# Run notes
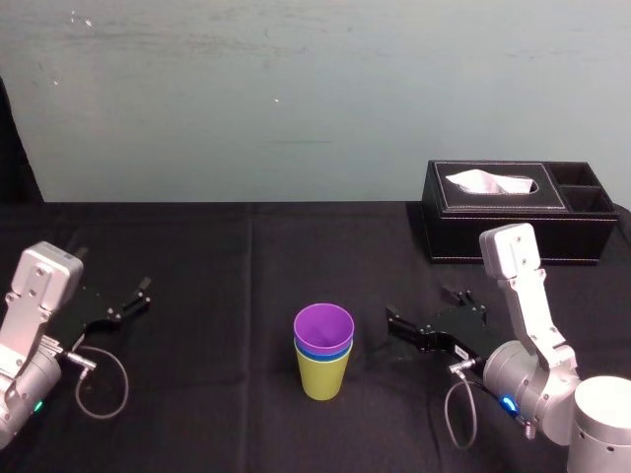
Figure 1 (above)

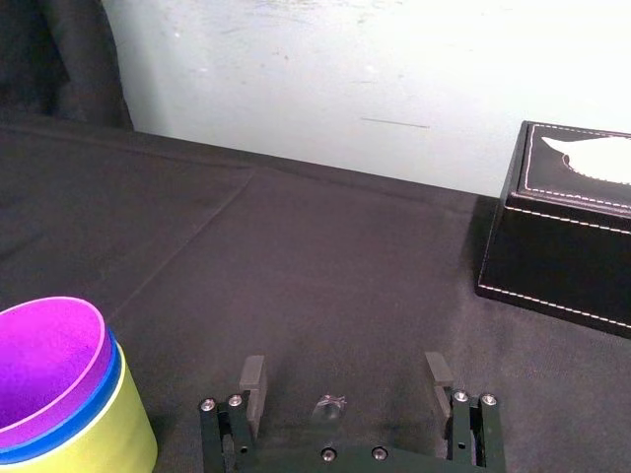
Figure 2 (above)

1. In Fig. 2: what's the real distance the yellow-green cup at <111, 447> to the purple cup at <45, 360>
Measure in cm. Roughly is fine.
Close to 6 cm.
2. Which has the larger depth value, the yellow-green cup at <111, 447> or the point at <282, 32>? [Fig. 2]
The point at <282, 32> is the more distant one.
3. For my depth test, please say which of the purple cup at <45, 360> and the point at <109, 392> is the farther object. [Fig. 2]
The purple cup at <45, 360>, I'd say.
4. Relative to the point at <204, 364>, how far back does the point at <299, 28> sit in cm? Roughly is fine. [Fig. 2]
The point at <299, 28> sits 39 cm further back.
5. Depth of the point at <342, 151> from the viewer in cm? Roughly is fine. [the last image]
76 cm, roughly.
